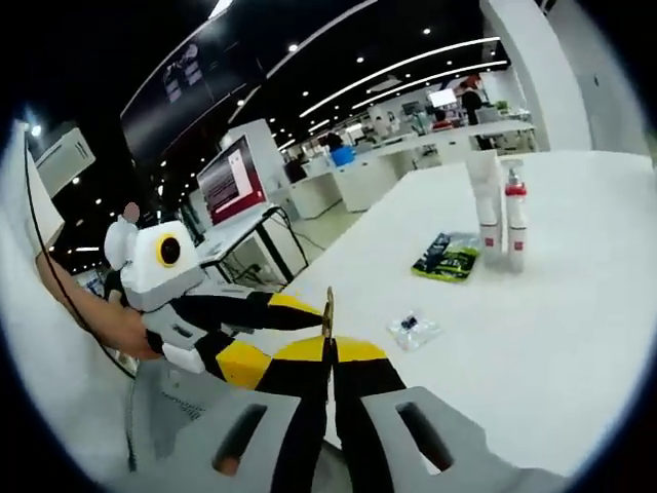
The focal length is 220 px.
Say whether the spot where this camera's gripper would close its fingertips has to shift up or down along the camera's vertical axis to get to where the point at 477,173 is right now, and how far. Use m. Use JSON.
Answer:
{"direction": "up", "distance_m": 0.162}

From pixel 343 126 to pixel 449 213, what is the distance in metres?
5.308

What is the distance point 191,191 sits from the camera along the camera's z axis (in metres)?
4.250

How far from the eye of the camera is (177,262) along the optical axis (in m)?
0.148

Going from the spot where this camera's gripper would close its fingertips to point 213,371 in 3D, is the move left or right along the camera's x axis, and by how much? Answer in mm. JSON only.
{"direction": "left", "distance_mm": 89}

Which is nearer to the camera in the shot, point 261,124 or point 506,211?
point 506,211

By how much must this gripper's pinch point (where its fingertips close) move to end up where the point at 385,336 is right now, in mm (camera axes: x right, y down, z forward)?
(70, 82, 165)

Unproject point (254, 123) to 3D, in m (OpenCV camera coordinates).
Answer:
(-1.735, -2.707, 4.186)

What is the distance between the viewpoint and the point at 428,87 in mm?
4307

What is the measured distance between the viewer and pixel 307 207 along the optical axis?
384.3 centimetres

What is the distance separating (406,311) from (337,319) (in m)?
0.123

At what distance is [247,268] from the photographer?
2.269 metres

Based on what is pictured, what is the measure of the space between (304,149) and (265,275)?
3.668 meters

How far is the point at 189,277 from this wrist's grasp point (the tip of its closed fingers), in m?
0.143

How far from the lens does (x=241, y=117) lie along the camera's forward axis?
3981 mm

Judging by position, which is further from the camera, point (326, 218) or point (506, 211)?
point (326, 218)

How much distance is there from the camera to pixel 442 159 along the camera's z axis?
199.0 cm

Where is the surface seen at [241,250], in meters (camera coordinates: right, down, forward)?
(-0.937, 0.075, 2.165)

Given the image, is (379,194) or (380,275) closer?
(380,275)

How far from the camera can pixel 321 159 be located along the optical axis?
336.3 centimetres

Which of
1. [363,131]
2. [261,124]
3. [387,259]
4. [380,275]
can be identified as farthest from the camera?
[363,131]

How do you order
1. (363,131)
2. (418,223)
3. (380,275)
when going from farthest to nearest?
(363,131) → (418,223) → (380,275)

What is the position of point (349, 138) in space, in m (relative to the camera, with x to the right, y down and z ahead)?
(0.466, -2.575, 4.893)

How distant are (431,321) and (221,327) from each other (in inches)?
10.61

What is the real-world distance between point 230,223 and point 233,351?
641mm

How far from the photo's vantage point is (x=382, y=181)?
9.201 ft

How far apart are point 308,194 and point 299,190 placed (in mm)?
182
